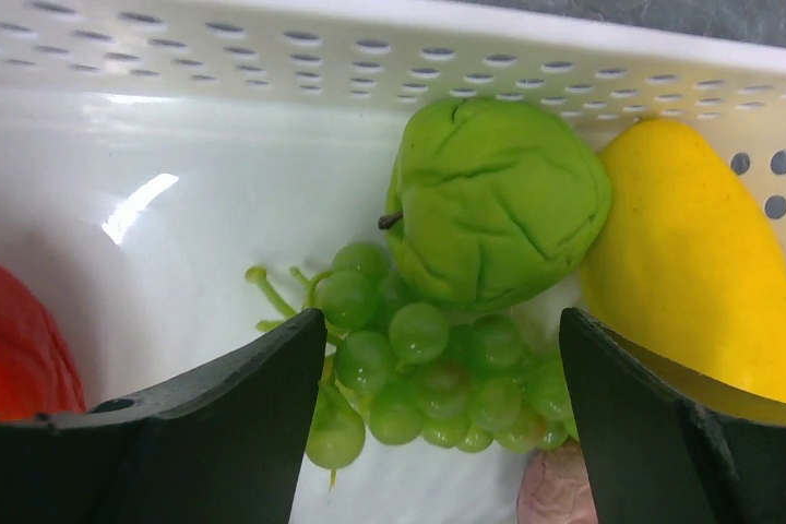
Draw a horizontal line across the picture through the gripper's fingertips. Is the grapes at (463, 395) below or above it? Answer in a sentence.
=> The grapes at (463, 395) appears below the gripper's fingertips in the picture.
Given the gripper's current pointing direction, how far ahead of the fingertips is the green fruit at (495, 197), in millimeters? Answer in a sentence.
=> Looking down the gripper's axis, the fingertips are behind the green fruit at (495, 197) by 9 millimeters.
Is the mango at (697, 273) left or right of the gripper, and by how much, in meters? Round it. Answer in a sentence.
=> The left/right gap between the gripper fingers and the mango at (697, 273) measures 0.08 meters to the right.
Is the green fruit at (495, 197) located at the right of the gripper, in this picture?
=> yes
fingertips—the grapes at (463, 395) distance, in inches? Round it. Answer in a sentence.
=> From the end effector fingertips to the grapes at (463, 395) it is 1 inch.
